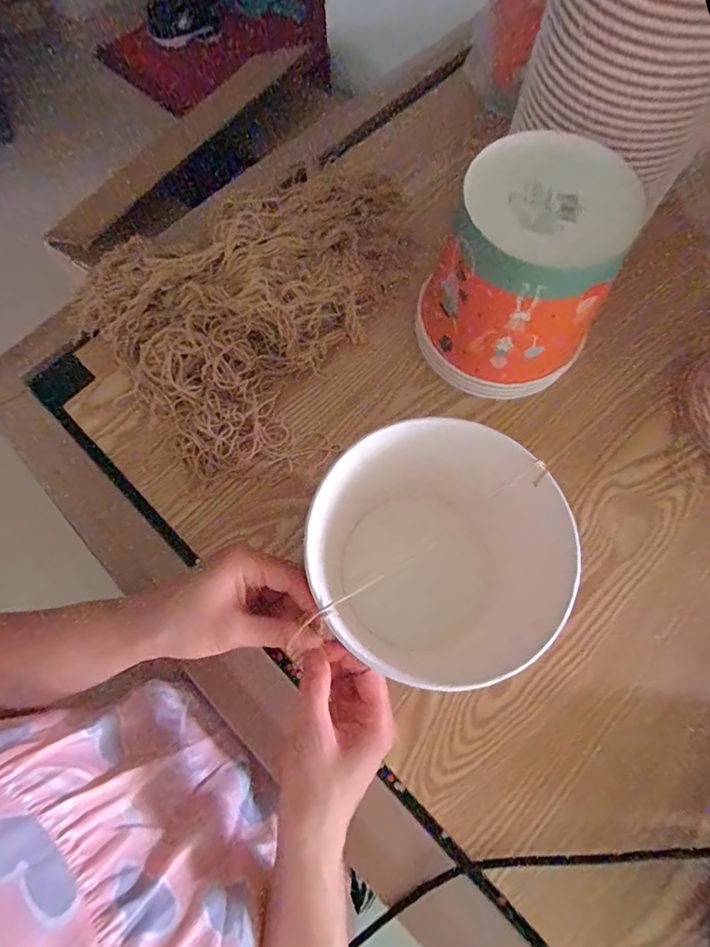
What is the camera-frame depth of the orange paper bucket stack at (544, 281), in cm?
40.9
